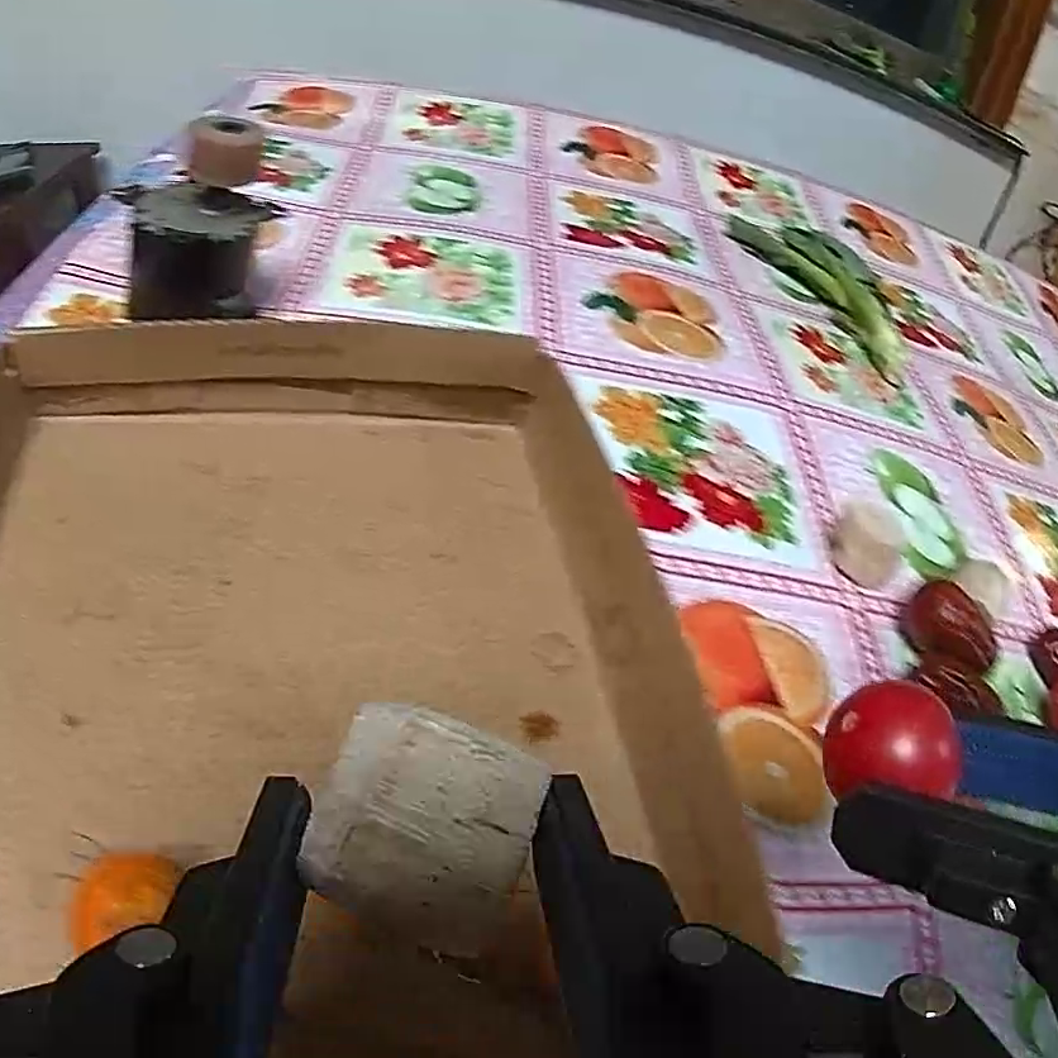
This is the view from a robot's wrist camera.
Prompt: I need to know whether the pale whitish chunk is too wide for fingers that open to 0.067 m. Is it?
[A] Yes
[B] No
Response: B

Prompt: Imagine someone sliding the cardboard tray @ (187, 542) over to the pale whitish chunk. Right or left, in the image?
[A] left
[B] right
Response: B

Prompt: In the displayed image, does the cardboard tray @ (187, 542) lie down or up relative to the pale whitish chunk?
[A] up
[B] down
Response: A

Prompt: Is the cardboard tray @ (187, 542) a place that the pale whitish chunk reaches by moving closer to the camera or farther from the camera?
[A] farther
[B] closer
Response: A

